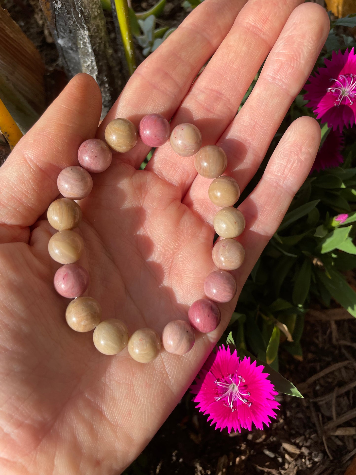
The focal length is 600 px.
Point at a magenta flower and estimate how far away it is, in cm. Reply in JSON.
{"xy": [234, 392], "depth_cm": 18.2}
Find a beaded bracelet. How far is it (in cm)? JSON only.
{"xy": [73, 243], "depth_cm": 18.3}
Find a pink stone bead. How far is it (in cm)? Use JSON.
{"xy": [204, 315], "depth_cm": 18.8}
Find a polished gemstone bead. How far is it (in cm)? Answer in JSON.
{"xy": [110, 336], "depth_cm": 18.0}
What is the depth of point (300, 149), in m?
0.197
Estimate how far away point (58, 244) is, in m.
0.181
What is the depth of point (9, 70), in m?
0.210
